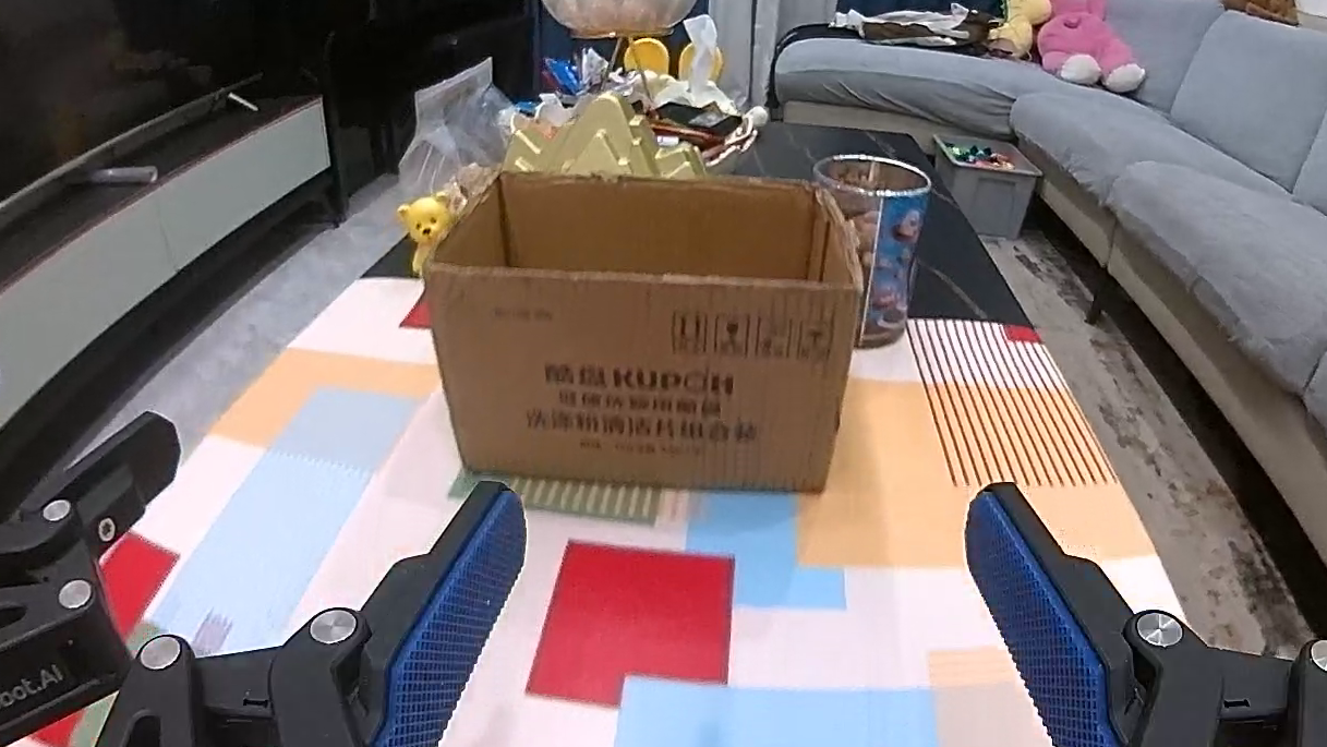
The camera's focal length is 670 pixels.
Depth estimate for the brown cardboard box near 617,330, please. It's 0.342m away.
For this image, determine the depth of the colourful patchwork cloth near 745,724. I'd estimate 0.270m.
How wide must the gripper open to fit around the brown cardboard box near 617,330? The brown cardboard box near 617,330: about 0.228m.
